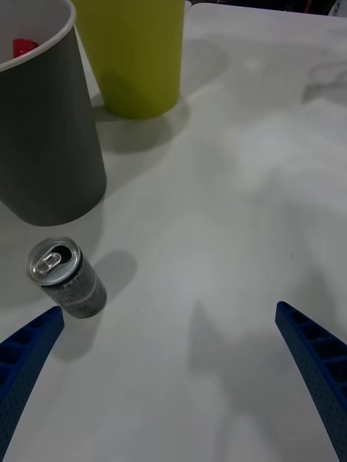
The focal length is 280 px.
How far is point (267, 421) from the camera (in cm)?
27.6
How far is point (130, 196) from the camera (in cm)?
43.8
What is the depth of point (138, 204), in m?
0.429
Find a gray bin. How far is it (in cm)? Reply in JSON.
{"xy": [43, 145], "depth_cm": 29.9}
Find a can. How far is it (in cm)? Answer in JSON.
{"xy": [66, 278], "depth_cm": 26.0}
